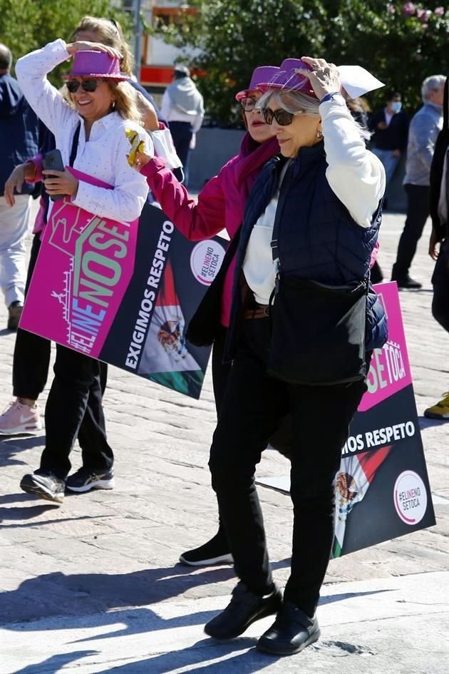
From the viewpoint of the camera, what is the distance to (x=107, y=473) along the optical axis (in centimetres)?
919

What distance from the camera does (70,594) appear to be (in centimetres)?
714

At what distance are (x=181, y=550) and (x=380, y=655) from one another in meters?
1.92

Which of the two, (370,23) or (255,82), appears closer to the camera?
(255,82)

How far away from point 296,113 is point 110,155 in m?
2.60

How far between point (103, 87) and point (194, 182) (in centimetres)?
3189

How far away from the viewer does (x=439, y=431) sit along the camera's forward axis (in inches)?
469

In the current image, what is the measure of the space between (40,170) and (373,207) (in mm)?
3236

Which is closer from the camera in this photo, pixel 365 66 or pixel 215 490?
pixel 215 490

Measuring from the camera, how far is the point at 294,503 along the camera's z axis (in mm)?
6428

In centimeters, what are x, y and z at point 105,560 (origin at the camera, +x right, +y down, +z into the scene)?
(-44, 83, 776)

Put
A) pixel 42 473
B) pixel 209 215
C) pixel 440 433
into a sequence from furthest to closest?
pixel 440 433 > pixel 42 473 > pixel 209 215

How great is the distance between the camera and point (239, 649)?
20.7ft

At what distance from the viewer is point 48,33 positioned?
139 ft

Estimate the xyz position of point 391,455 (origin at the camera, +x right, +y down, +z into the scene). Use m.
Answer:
(0.62, 0.44, 7.78)

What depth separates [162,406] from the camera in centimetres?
1201

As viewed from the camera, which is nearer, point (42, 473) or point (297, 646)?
point (297, 646)

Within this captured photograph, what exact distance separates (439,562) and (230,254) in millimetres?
1895

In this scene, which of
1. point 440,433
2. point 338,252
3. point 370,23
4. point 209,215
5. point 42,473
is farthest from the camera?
point 370,23

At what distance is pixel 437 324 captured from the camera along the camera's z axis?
1765cm

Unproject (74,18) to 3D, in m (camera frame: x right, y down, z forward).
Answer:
(-3.05, -6.47, 42.50)

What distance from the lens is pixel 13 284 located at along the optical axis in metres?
15.1

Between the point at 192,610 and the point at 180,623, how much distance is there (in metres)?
0.24
